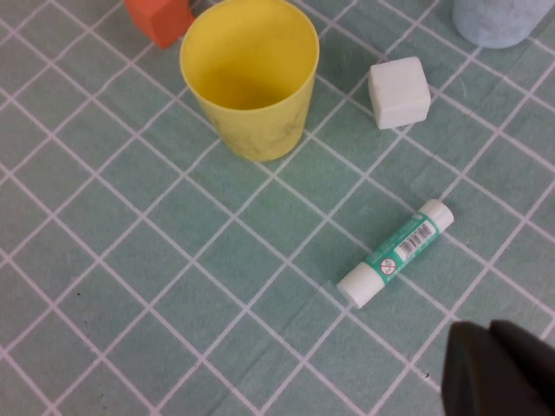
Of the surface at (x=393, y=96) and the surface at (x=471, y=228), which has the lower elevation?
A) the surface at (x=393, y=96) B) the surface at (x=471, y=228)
B
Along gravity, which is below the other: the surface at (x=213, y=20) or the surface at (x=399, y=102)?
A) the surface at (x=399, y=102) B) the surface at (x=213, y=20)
A
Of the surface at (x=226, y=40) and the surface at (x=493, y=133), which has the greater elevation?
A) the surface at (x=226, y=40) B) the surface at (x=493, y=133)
A
